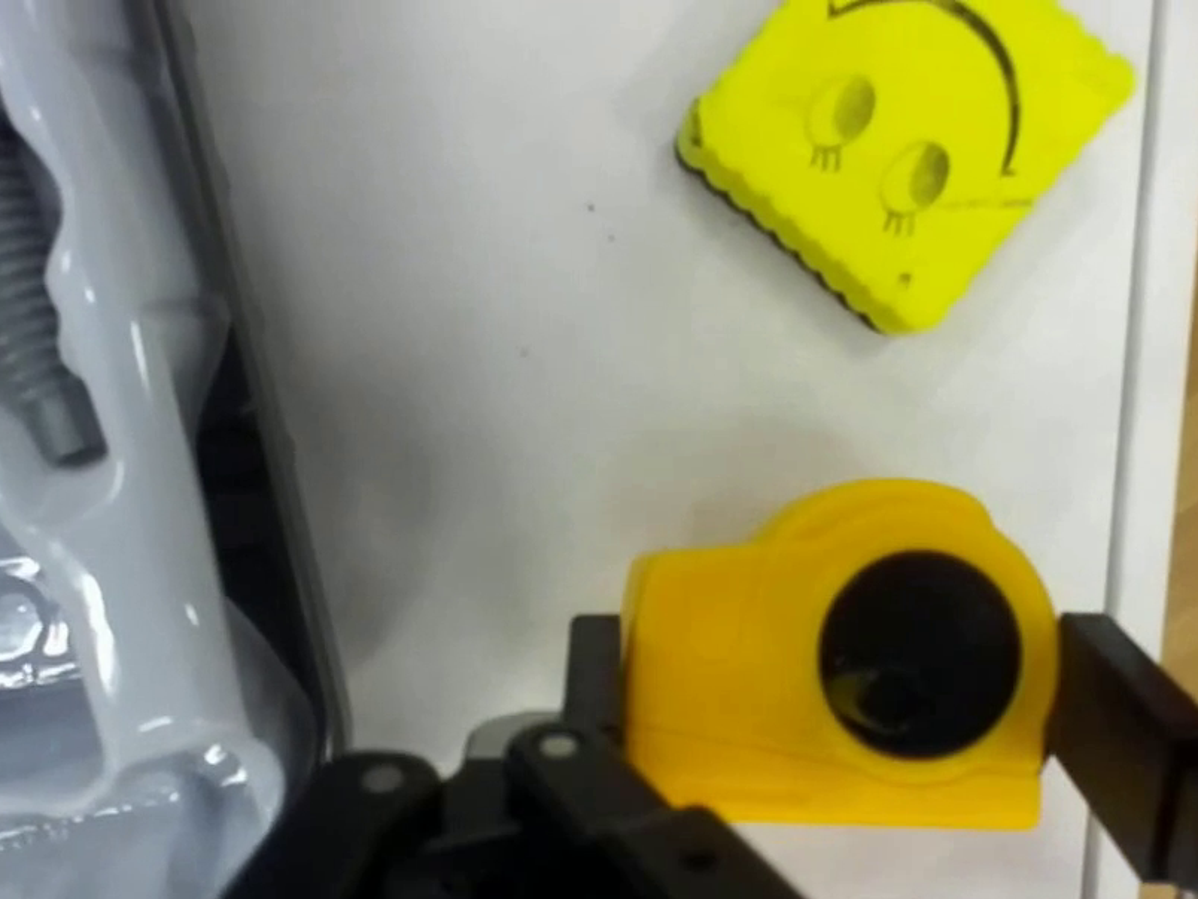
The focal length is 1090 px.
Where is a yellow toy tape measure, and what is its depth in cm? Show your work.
Location: (839, 646)
Endpoints: (836, 822), (845, 485)
Apparent span = √((845 − 836)² + (822 − 485)²) = 337 px
Real span ≈ 5.0 cm
Distance from the camera = focal length × real span ÷ apparent span = 1090 × 5.0 ÷ 337 = 16.2 cm
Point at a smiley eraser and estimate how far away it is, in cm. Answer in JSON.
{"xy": [899, 114], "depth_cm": 16.3}
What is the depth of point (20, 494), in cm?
13.9
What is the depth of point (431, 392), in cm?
19.0
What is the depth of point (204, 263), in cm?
14.4
